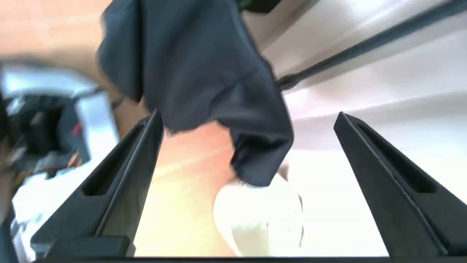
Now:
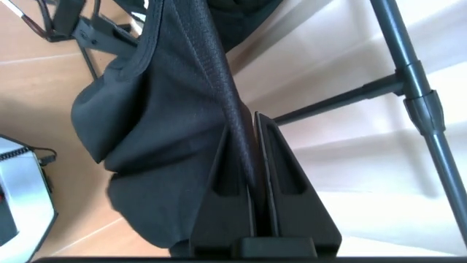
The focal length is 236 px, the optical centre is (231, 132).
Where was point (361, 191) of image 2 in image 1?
[426, 156]
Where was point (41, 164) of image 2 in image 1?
[113, 107]
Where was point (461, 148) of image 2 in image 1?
out of view
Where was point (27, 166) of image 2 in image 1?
[99, 106]
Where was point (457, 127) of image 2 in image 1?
out of view
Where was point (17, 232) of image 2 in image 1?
[91, 158]
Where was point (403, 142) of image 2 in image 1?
out of view
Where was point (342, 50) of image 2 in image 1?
out of view
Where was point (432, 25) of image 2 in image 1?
out of view
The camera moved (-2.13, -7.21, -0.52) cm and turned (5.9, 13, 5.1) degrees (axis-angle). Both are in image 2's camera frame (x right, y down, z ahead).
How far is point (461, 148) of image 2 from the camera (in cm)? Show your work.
Same point in image 1: out of view, so can't triangulate
Depth ~ 40.7 cm
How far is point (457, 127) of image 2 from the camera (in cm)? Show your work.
Same point in image 1: out of view, so can't triangulate
Depth ~ 39.7 cm
